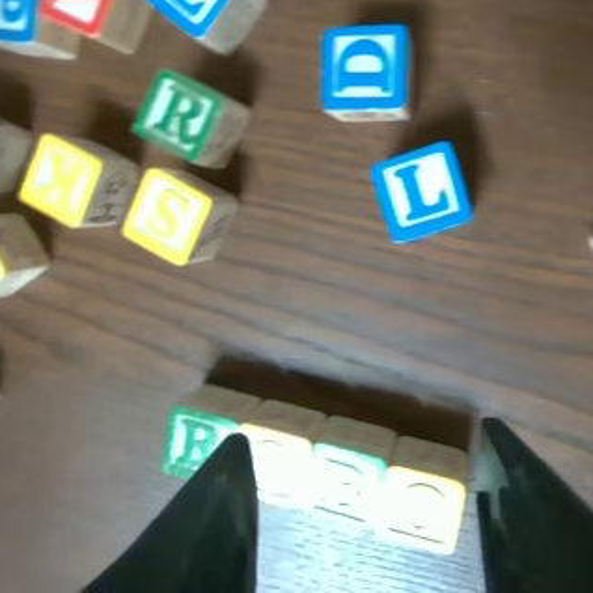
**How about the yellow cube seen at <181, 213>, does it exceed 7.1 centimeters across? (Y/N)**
N

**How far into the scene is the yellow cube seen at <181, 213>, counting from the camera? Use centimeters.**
23.8

